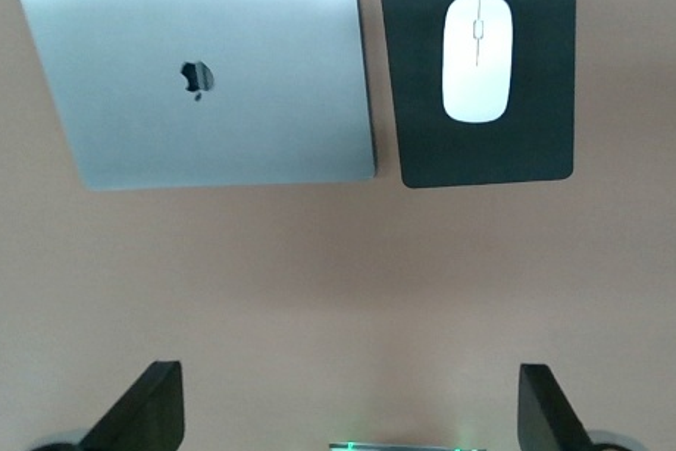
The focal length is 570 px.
range to the white mouse (inches): 18.6
required lateral move for the laptop: left
L/R of the white mouse w.r.t. gripper: right
Image up/down needed from the gripper axis for the white mouse: up
fingertip plane to the laptop (inches): 14.3
